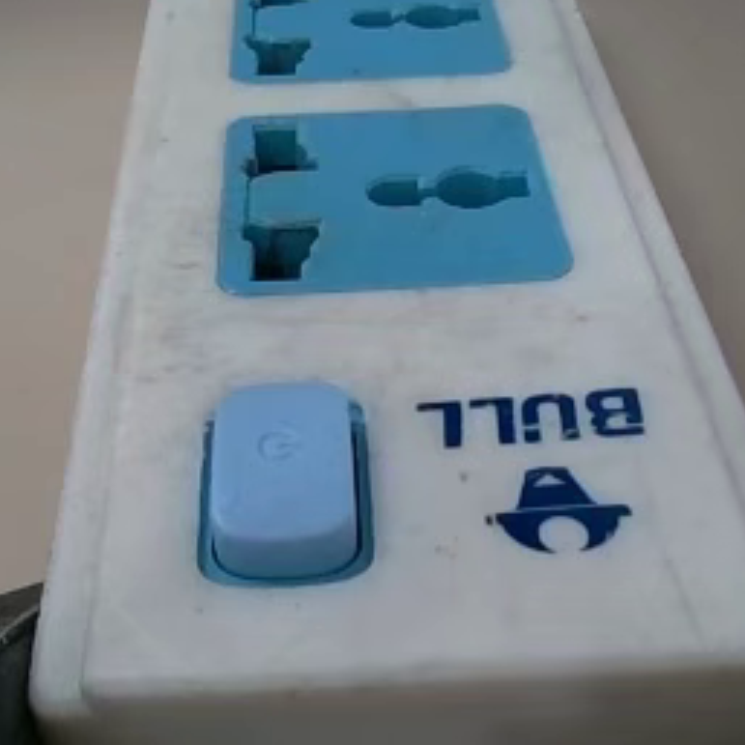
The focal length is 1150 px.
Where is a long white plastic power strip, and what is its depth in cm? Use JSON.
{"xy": [305, 723], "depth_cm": 7.7}
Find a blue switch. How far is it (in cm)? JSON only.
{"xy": [279, 514], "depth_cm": 8.1}
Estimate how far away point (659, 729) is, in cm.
7.8
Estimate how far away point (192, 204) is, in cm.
11.4
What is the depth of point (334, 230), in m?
0.108
